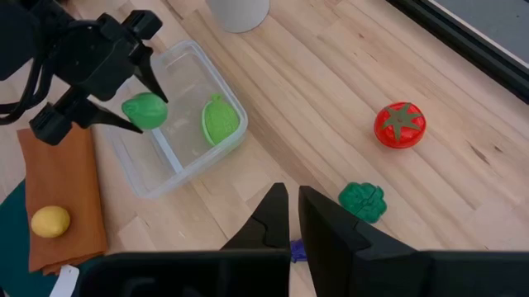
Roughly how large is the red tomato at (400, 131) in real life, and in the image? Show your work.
Actual size: about 5.2 cm
Edge pixels: (400, 102), (400, 148)
Apparent size = 148 - 102 = 46 px
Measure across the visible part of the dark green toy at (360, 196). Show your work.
Actual size: about 4.7 cm
Edge pixels: (345, 187), (384, 212)
Apparent size = sqrt((384 - 345)^2 + (212 - 187)^2) = 46 px
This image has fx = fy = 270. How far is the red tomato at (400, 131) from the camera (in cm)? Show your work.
Depth = focal length * actual size / apparent size = 270 * 5.2 / 46 = 30.5 cm
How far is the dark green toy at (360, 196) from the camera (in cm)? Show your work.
Depth = focal length * actual size / apparent size = 270 * 4.7 / 46 = 27.6 cm
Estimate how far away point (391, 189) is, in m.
0.324
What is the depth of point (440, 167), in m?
0.319
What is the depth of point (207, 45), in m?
0.439
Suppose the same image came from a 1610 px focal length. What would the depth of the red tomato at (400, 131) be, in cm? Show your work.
Depth = focal length * actual size / apparent size = 1610 * 5.2 / 46 = 182.0 cm
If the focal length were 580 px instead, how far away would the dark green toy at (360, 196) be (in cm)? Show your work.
Depth = focal length * actual size / apparent size = 580 * 4.7 / 46 = 59.3 cm
